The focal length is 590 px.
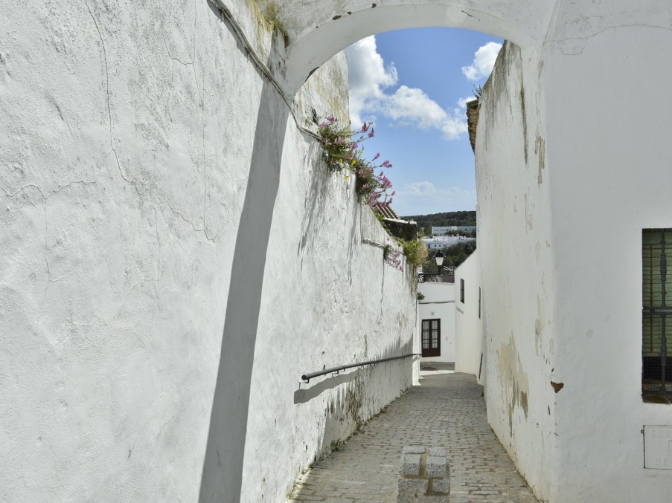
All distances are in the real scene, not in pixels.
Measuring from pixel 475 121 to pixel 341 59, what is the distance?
220 cm

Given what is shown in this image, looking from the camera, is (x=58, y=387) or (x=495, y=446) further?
(x=495, y=446)

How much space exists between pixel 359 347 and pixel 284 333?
371cm

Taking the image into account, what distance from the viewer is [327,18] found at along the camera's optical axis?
4.04m

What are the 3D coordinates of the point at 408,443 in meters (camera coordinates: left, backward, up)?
(-0.80, -6.48, -2.10)

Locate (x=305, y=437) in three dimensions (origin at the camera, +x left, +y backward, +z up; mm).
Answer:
(263, -5129, -1614)

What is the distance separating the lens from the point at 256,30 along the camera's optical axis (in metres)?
3.56

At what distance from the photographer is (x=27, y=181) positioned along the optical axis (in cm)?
159

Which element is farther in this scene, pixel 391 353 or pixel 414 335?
pixel 414 335

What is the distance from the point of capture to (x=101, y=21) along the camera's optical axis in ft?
6.36

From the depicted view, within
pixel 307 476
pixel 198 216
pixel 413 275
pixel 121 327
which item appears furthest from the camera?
pixel 413 275

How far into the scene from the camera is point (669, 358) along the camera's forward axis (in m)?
3.92

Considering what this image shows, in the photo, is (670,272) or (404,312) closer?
(670,272)

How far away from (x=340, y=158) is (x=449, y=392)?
800 cm

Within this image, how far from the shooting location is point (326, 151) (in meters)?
5.75

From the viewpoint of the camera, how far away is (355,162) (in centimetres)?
663

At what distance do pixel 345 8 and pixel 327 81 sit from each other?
2.47m

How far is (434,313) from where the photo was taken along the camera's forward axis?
25.6 meters

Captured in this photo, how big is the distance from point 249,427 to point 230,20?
233cm

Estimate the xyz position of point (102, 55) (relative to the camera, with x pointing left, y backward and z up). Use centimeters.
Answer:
(76, -194, 64)

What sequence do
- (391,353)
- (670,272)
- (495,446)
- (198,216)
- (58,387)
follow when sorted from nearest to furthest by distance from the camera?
(58,387) → (198,216) → (670,272) → (495,446) → (391,353)

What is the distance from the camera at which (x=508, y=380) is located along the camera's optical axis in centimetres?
574

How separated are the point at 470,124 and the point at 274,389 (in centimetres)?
577
